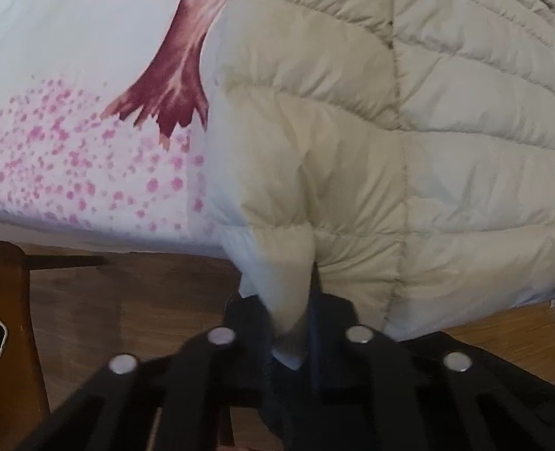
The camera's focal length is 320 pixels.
**Would you say the cream padded jacket at (422, 90) lies more than 7 cm from where the camera is?
A: No
B: Yes**
B

**Estimate the true distance between the cream padded jacket at (422, 90) and the flowered bedsheet at (31, 64).
A: 32.7 cm
B: 53.9 cm
C: 19.8 cm**
C

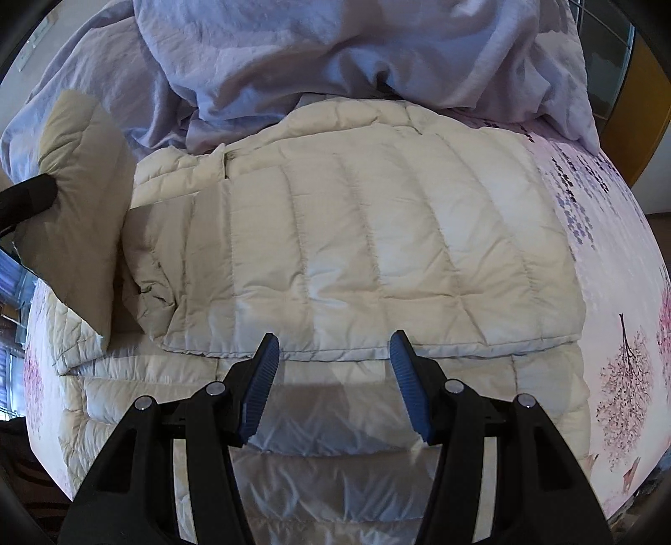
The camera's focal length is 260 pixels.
**Would you say the spot at (289, 275) lies more than 36 cm from where the camera is?
A: No
B: Yes**
A

**Estimate the true distance between the spot at (185, 332) and the spot at (289, 275).
A: 2.4 cm
B: 8.7 cm
C: 16.7 cm
D: 4.6 cm**
B

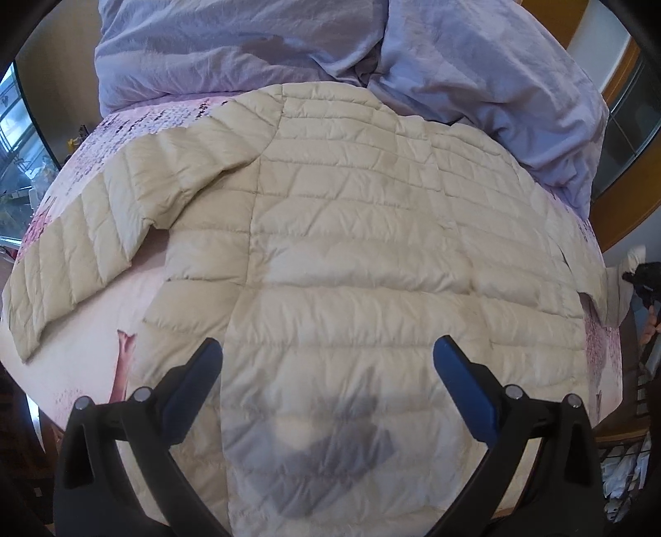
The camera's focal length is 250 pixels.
**Would you say the spot at (522, 157) lies more than 80 cm from where the camera is?
A: No
B: Yes**
A

**Estimate the true distance between the spot at (522, 157) and the spot at (362, 453).
A: 230.0 cm
B: 54.6 cm
C: 112.1 cm**
B

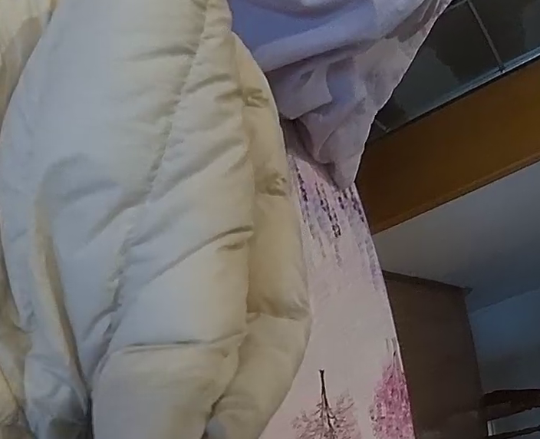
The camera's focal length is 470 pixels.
**Would you say the spot at (308, 24) lies more than 16 cm from where the camera is?
A: Yes
B: No**
A

**Estimate the true distance between the spot at (526, 295) and the spot at (209, 148).
A: 431.3 cm
B: 264.8 cm
C: 702.6 cm**
A

